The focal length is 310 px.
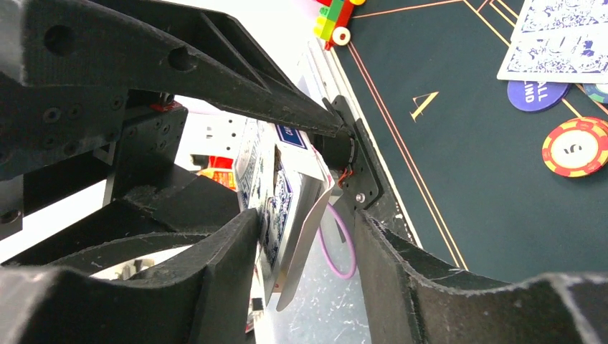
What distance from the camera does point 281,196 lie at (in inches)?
4.61

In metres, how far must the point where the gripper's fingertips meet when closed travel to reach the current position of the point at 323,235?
0.40

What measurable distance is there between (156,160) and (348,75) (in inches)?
16.13

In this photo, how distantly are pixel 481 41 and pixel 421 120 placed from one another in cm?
10.0

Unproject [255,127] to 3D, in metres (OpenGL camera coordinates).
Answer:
(-0.027, 0.024, -0.156)

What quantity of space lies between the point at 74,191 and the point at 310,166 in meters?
0.11

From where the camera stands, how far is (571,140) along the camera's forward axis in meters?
0.22

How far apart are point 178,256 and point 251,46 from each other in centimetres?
10.4

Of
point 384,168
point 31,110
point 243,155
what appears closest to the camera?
point 31,110

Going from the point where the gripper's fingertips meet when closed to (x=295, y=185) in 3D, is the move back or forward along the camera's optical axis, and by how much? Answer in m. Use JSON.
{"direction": "back", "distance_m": 0.042}

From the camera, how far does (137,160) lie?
153mm

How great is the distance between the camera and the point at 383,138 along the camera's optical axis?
0.43 m

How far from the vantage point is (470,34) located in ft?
1.05

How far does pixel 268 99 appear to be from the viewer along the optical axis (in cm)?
12.7

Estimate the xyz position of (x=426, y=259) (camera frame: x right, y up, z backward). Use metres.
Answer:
(0.033, -0.023, -0.086)

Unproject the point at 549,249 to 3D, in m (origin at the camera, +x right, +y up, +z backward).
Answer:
(0.190, -0.058, -0.244)

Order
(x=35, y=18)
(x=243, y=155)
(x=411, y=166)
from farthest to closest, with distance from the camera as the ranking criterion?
(x=411, y=166) → (x=243, y=155) → (x=35, y=18)

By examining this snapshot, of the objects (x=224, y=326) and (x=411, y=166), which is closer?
(x=224, y=326)

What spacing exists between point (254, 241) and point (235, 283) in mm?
31

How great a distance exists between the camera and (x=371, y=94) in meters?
0.46

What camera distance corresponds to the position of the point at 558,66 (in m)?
0.24

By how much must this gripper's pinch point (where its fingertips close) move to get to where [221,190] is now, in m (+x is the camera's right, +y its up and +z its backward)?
(-0.050, 0.017, -0.037)

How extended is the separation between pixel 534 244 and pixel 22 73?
321mm

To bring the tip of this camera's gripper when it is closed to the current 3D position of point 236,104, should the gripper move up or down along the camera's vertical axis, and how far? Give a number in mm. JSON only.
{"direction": "up", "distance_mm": 54}

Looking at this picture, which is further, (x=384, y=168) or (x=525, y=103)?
(x=384, y=168)

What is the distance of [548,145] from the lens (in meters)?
0.23

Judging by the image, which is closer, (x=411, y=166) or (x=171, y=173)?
(x=171, y=173)
